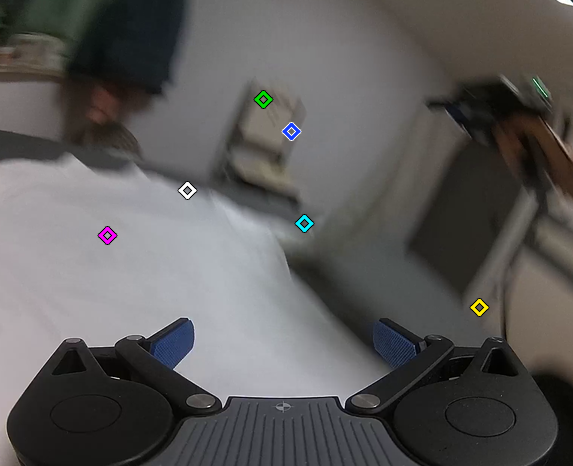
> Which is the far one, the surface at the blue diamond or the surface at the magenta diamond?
surface at the blue diamond
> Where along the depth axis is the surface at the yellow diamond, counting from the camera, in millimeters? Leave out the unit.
1833
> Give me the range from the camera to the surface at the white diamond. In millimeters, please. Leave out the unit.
486
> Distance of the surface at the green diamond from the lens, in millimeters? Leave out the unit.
1557
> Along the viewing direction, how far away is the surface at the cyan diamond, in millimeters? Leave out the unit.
686
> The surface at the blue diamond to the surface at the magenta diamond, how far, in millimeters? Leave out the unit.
1609
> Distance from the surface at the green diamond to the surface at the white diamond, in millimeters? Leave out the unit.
1294
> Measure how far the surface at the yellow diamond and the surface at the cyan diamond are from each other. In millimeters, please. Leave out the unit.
2001
